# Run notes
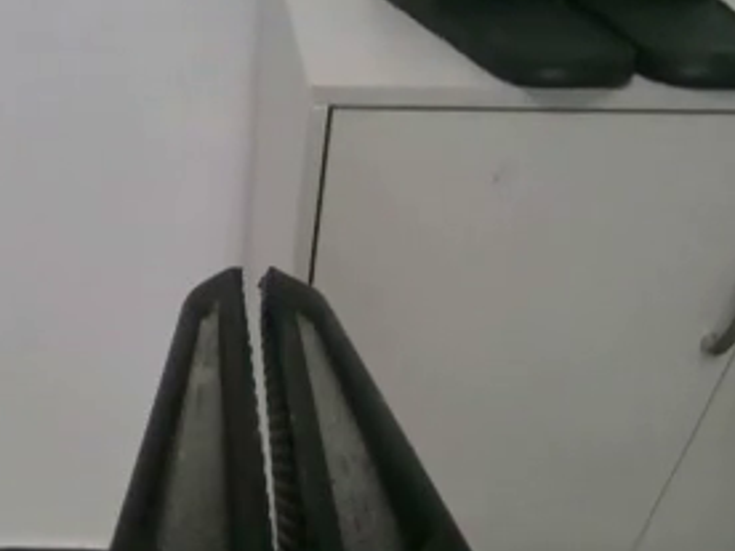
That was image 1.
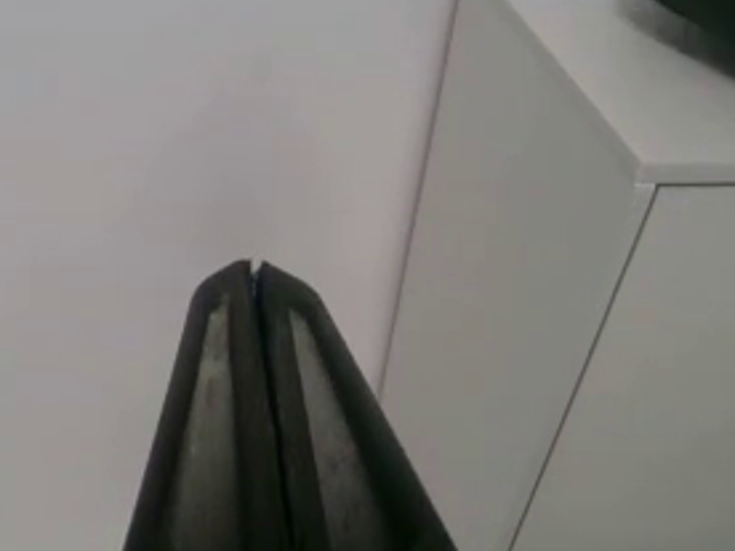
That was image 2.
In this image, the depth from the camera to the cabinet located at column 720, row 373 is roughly 0.378 meters.
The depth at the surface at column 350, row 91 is 0.526 meters.
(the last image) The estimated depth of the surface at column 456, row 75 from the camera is 0.499 meters.
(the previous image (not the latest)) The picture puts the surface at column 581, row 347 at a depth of 0.408 meters.
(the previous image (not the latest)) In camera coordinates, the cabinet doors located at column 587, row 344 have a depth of 0.407 meters.
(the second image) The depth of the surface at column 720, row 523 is 0.452 meters.
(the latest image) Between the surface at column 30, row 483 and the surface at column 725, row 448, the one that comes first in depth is the surface at column 725, row 448.
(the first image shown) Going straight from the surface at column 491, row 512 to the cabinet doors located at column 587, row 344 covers 0.116 meters.
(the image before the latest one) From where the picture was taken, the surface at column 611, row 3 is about 0.394 meters away.
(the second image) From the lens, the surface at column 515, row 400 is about 0.424 meters away.
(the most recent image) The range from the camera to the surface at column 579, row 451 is 0.391 meters.
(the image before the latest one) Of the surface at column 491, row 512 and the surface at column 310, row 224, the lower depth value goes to the surface at column 310, row 224.
